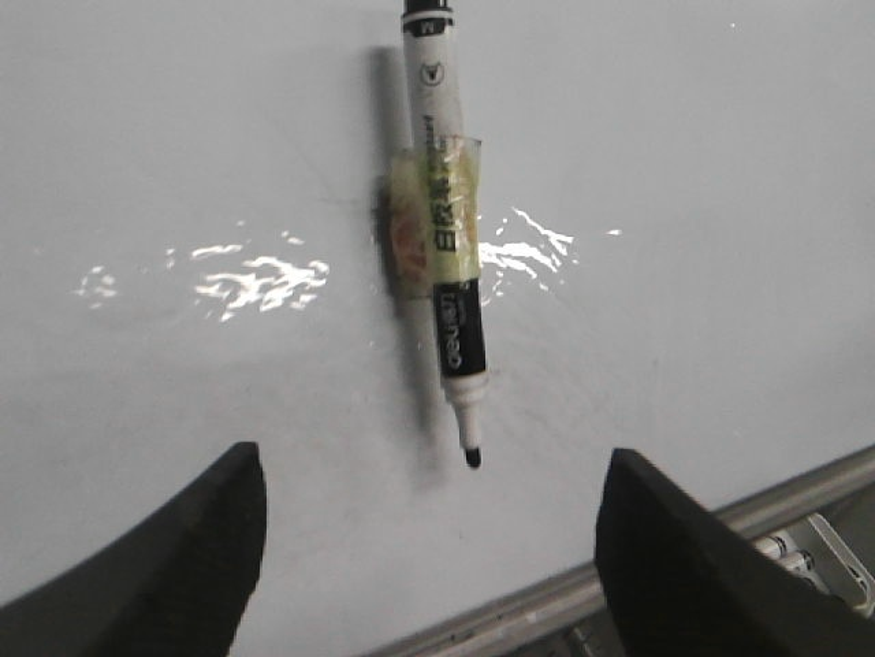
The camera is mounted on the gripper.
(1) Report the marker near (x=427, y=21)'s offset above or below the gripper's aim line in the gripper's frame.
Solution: 3.1 inches up
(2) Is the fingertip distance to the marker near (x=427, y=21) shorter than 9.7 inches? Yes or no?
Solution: Yes
